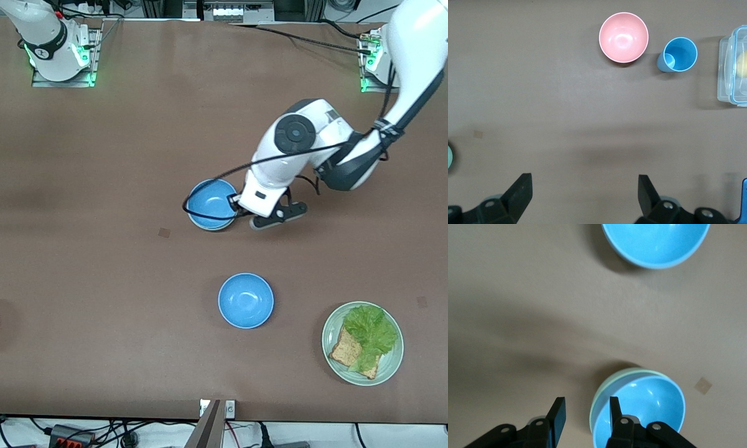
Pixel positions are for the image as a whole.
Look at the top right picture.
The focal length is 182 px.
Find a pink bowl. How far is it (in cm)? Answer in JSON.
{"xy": [623, 37], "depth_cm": 53.4}
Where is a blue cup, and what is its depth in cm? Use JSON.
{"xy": [678, 55], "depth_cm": 51.6}
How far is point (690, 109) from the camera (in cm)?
55.7
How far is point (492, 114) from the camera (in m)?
0.577
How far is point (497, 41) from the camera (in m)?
0.558
